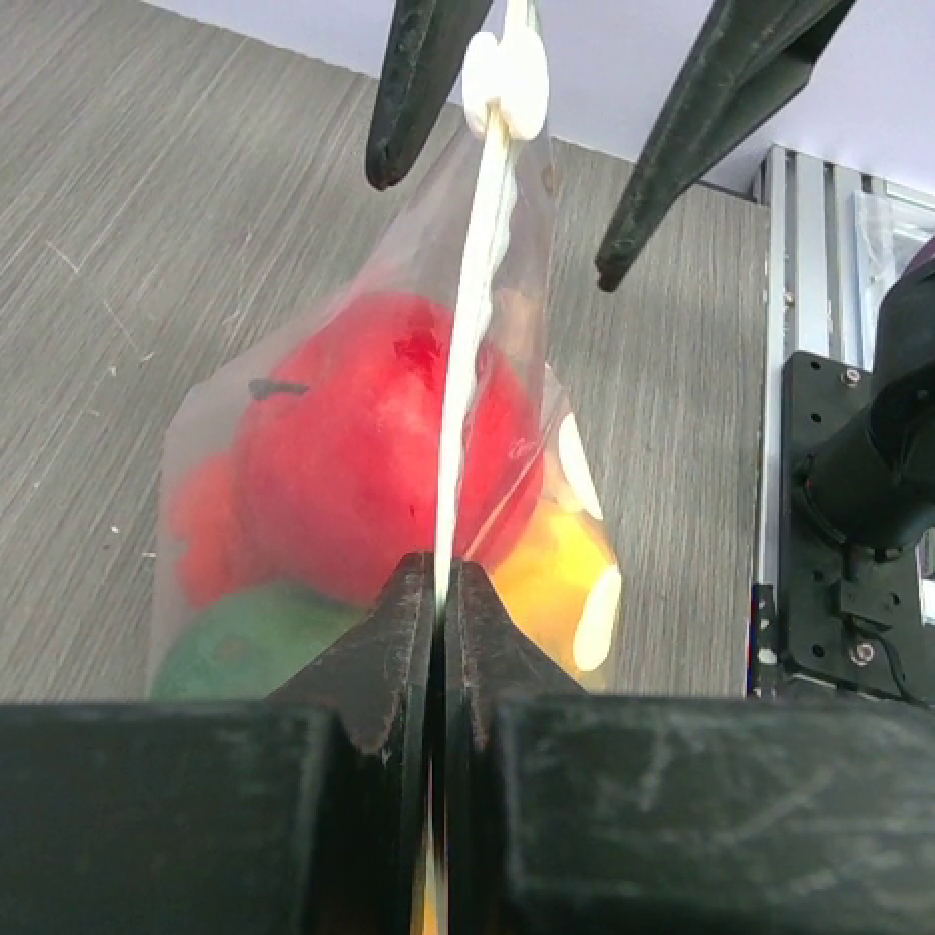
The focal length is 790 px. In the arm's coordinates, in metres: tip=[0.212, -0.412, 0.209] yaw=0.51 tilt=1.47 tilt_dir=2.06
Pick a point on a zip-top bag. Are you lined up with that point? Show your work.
Zip-top bag: pixel (483, 281)
Spot straight below the gripper: (434, 573)
Error right in the picture ≈ 0.000 m
Error up in the picture ≈ 0.025 m
Picture right, in the arm's axes = (cos(yaw), sin(yaw)) = (cos(0.51), sin(0.51)) = (0.873, 0.488)
Picture up, in the arm's axes = (-sin(yaw), cos(yaw)) = (-0.488, 0.873)
Move = error right × picture right + error up × picture up = 0.000 × (0.873, 0.488) + 0.025 × (-0.488, 0.873) = (-0.012, 0.022) m
Goal = tip + move = (0.212, -0.412) + (-0.012, 0.022) = (0.200, -0.390) m
Length of the move = √((-0.012)² + 0.022²) = 0.025 m
Lined up (within 0.02 m)? 0.025 ≥ 0.02, so no
